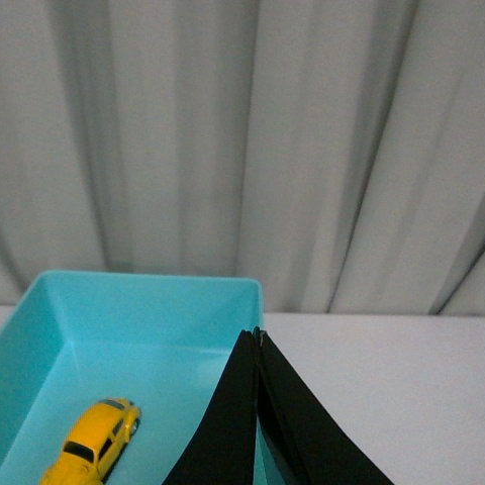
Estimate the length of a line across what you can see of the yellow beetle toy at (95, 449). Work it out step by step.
Physical size ≈ 4.8 cm
Endpoints: (70, 433), (116, 462)
Size in pixels = √((116 - 70)² + (462 - 433)²) = 54 px
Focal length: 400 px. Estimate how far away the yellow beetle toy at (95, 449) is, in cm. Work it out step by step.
Distance = focal length · physical size / size in pixels = 400 · 4.8 / 54 = 35.6 cm
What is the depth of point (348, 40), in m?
0.333
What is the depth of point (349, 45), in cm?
33.6
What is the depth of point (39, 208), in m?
0.440
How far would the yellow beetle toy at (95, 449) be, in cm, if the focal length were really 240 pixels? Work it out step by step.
Distance = focal length · physical size / size in pixels = 240 · 4.8 / 54 = 21.3 cm
